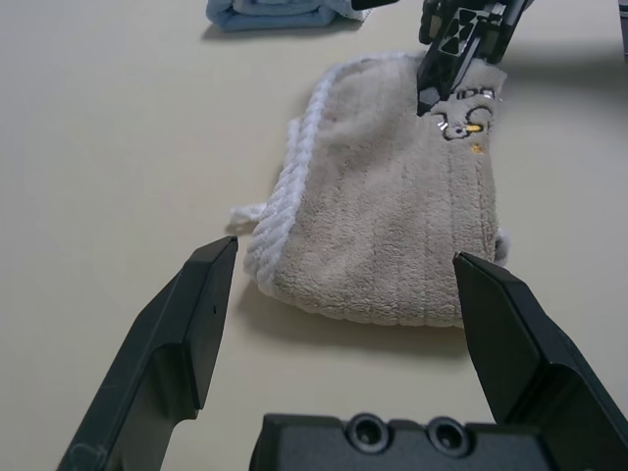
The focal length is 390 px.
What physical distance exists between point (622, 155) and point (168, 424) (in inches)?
11.75

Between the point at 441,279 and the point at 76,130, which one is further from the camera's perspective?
the point at 76,130

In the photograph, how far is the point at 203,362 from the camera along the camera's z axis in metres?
0.091

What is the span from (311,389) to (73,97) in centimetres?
38.3

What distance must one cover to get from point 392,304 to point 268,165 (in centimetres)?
15.2

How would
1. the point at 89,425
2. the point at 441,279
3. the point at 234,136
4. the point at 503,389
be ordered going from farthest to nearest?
the point at 234,136 → the point at 441,279 → the point at 503,389 → the point at 89,425

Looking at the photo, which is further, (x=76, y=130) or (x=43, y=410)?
(x=76, y=130)

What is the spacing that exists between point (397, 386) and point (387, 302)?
0.135 feet

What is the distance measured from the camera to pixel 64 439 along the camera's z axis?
19.4cm

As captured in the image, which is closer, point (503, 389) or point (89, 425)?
point (89, 425)

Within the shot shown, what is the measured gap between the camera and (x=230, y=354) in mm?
210

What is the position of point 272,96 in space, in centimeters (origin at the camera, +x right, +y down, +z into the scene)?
(-3.7, -12.6, 34.4)

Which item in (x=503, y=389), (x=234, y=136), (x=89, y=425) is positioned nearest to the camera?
(x=89, y=425)

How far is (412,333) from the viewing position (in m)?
0.203

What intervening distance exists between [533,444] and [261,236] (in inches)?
6.80

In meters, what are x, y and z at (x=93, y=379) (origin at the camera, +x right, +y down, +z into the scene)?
(-0.120, 0.077, 0.210)

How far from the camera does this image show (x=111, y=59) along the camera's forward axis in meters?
0.430

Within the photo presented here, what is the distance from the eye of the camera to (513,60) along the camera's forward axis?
1.064 feet

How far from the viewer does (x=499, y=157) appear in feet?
0.869

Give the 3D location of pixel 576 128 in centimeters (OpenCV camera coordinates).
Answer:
(18.3, -7.7, 26.8)

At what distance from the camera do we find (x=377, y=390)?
0.189 metres

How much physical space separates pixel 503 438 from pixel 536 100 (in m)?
0.300

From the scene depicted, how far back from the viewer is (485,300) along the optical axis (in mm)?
103
